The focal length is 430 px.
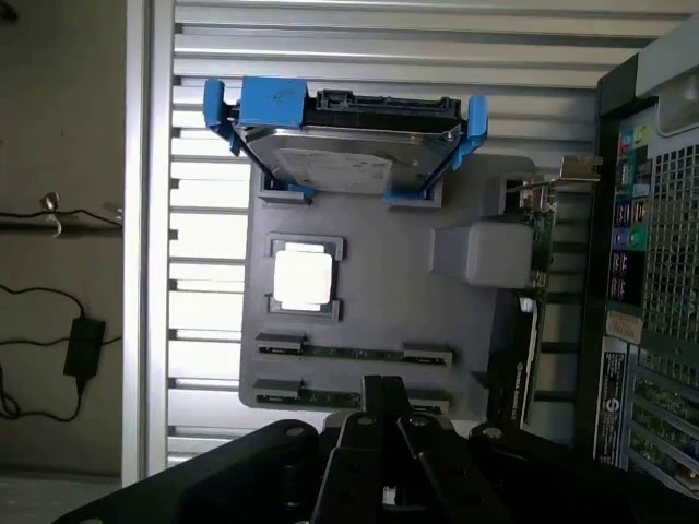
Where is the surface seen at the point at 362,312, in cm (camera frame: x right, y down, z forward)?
(1.0, 3.5, 33.1)

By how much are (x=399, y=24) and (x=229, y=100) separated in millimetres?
145

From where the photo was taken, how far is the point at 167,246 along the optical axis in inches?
13.46

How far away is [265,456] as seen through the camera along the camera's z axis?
9.3cm

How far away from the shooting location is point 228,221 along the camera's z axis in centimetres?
34.0

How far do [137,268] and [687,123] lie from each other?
386 mm

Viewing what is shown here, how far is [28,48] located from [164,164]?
1.250 meters

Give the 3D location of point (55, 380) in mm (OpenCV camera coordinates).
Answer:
(-848, 328, 1229)

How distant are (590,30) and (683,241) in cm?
18.9

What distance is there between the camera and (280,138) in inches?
7.41

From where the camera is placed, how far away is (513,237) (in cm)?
19.0

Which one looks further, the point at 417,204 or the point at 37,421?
the point at 37,421

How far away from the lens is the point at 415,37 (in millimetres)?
333

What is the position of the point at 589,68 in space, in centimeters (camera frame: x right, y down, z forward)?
(18.7, -15.4, 33.0)

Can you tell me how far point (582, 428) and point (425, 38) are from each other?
1.060 feet

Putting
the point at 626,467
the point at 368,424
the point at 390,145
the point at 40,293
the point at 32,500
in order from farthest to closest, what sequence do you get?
the point at 40,293
the point at 32,500
the point at 626,467
the point at 390,145
the point at 368,424

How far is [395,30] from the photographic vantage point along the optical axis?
0.333m

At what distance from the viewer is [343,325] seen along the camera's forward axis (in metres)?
0.332

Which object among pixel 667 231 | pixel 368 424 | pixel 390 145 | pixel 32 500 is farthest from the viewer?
pixel 32 500

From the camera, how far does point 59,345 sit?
122.2 cm

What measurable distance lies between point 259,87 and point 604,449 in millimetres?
344

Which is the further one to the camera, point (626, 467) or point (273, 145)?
point (626, 467)
